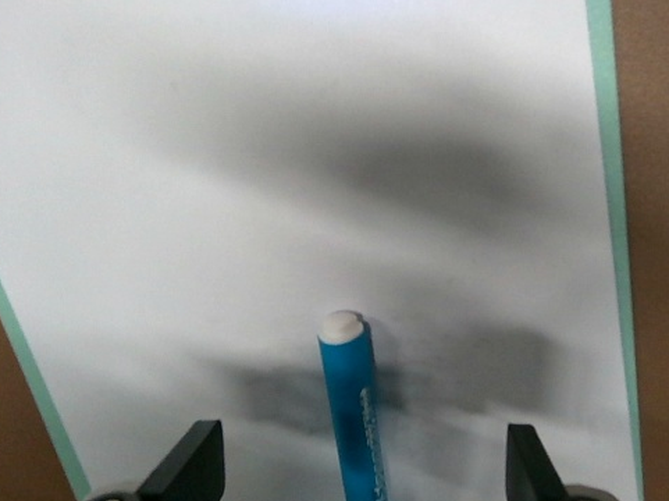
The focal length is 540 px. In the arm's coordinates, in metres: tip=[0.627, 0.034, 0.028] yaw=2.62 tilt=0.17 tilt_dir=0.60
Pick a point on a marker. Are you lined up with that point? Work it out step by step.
Marker: at (353, 454)
Where the gripper would land: (377, 407)
Error right in the picture ≈ -0.008 m
Error up in the picture ≈ -0.018 m
Picture right, in the arm's axes = (cos(yaw), sin(yaw)) = (cos(2.62), sin(2.62)) = (-0.867, 0.498)
Picture up, in the arm's axes = (-sin(yaw), cos(yaw)) = (-0.498, -0.867)
Move = error right × picture right + error up × picture up = -0.008 × (-0.867, 0.498) + (-0.018) × (-0.498, -0.867) = (0.016, 0.012) m
Goal = tip + move = (0.627, 0.034) + (0.016, 0.012) = (0.643, 0.046) m
Length of the move = √(0.016² + 0.012²) = 0.02000 m
Lined up (within 0.02 m)? 0.02000 ≥ 0.02, so no
